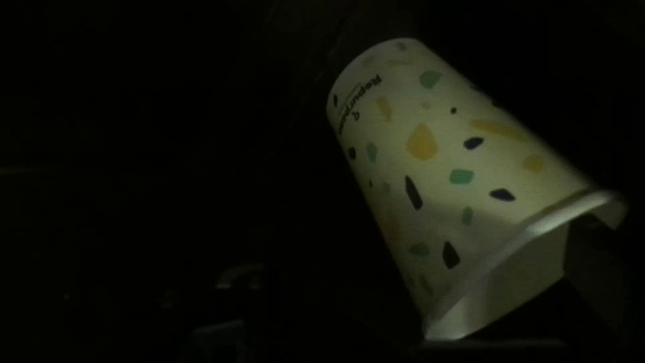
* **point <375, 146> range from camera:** 20 cm
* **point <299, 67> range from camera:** 23 cm
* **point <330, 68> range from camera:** 23 cm
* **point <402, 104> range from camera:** 20 cm
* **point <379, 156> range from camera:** 20 cm
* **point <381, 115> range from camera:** 20 cm
